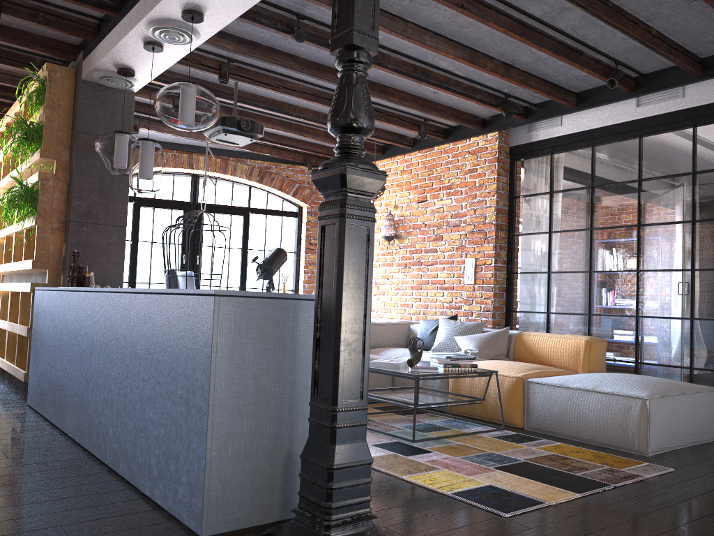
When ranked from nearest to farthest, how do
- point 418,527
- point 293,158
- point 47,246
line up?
point 418,527 → point 47,246 → point 293,158

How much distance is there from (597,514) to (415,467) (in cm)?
90

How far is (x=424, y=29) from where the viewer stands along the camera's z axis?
4.23m

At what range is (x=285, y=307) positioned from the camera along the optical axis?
2.27 m

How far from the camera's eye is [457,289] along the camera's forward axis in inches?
251

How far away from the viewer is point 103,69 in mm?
4421

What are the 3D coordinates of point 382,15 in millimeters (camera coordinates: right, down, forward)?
(165, -1656, 3999)

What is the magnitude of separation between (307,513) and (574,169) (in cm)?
450

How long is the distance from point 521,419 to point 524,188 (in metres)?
2.57

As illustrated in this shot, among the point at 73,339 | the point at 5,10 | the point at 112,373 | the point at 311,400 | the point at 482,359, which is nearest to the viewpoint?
the point at 311,400

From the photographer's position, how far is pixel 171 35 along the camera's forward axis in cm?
372

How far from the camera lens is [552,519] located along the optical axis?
243cm

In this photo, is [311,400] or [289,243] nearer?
[311,400]

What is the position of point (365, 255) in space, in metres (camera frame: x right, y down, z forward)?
(0.03, -0.06, 2.10)

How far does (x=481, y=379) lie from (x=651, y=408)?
124cm

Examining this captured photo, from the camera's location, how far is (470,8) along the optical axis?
375 centimetres

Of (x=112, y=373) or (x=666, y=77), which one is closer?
(x=112, y=373)

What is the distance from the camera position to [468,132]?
633cm

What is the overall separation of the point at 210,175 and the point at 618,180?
4994mm

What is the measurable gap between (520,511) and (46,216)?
391 cm

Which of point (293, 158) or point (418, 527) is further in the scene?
point (293, 158)

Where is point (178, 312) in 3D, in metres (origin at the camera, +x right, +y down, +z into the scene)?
(-0.68, 0.15, 2.34)

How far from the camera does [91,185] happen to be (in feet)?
15.3
